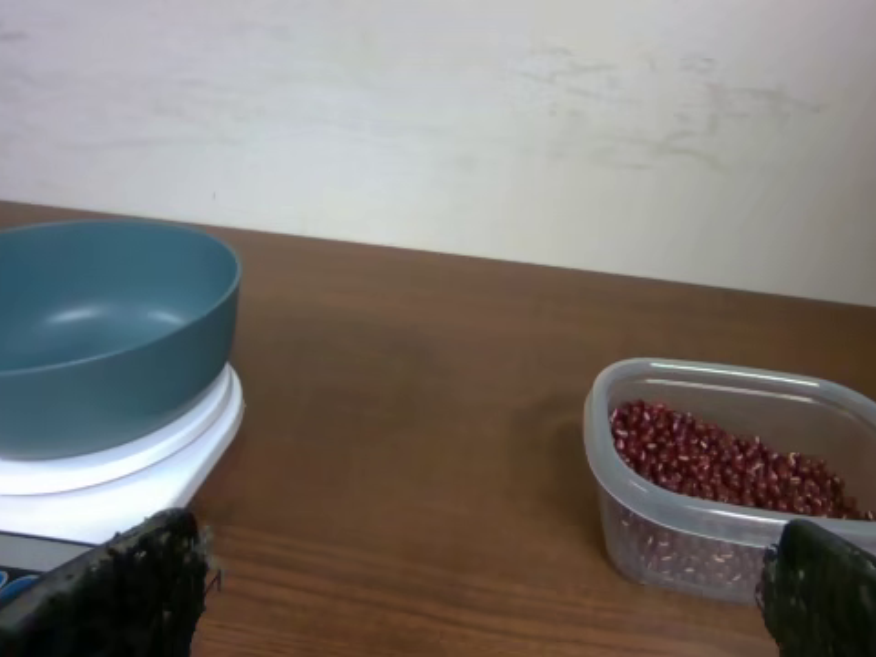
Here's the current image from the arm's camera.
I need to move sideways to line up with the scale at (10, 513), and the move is 22.2 cm to the left.
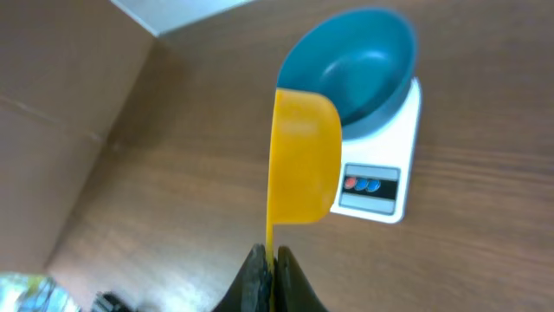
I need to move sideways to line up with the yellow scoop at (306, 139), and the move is 1.2 cm to the right.
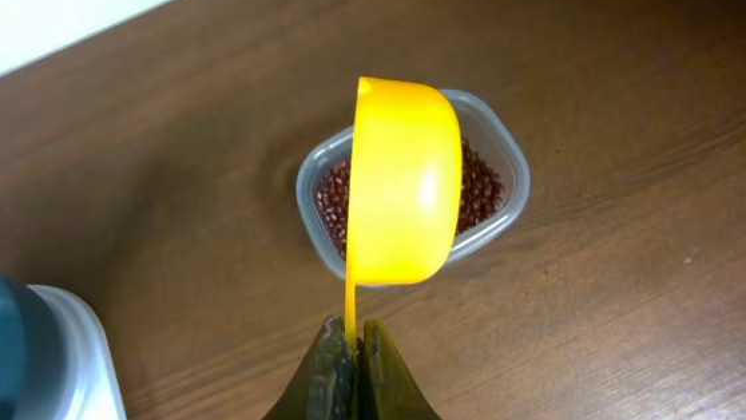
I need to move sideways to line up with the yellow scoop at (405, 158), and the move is 1.1 cm to the right.
